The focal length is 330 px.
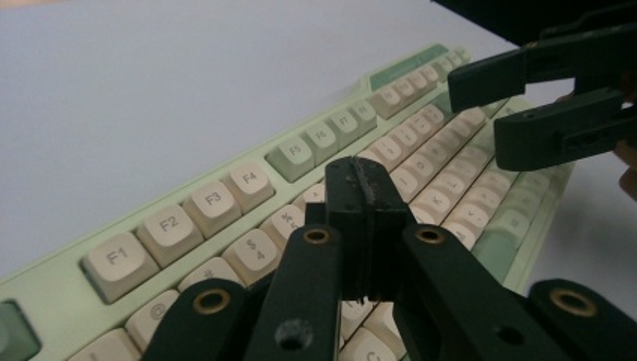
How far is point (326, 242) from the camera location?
0.233 feet

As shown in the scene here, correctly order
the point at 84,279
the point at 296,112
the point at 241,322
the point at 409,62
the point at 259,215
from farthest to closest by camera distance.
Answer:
the point at 409,62
the point at 296,112
the point at 259,215
the point at 84,279
the point at 241,322

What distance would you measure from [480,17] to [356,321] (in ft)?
1.769

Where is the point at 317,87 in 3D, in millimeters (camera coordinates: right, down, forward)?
(-1, -76, 267)

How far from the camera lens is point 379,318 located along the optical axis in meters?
0.124

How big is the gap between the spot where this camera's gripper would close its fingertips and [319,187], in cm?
4.0

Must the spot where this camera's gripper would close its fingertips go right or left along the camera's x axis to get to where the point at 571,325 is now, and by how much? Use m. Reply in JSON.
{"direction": "right", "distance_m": 0.030}

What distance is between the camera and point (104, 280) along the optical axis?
10.3cm

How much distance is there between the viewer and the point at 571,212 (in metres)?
0.240

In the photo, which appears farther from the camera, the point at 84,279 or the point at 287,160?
the point at 287,160

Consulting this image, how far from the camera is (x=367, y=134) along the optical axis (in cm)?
19.3

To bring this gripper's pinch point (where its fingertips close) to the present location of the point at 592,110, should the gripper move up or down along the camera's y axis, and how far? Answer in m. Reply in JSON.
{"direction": "up", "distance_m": 0.028}

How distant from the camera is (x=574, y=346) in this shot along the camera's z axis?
0.159 ft

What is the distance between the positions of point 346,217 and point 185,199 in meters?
0.076

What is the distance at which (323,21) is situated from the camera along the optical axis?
34.9 centimetres

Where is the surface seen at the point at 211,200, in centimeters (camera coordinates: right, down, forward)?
(-4.2, 0.8, 12.9)

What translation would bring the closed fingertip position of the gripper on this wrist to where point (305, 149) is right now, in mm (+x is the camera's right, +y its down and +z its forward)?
(-16, -17, 49)

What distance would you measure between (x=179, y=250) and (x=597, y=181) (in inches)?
12.84

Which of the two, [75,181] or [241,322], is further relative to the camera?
[75,181]

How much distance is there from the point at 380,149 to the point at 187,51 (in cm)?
18.1

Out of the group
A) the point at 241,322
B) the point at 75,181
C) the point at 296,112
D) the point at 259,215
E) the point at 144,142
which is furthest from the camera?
the point at 296,112

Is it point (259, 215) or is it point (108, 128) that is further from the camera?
point (108, 128)

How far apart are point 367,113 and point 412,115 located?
0.138 ft

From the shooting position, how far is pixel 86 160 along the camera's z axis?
17.4cm

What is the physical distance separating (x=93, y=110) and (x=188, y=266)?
139mm

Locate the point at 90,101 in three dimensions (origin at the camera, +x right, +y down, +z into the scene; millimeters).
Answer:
(-141, -49, 201)

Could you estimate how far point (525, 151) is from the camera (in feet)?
0.415
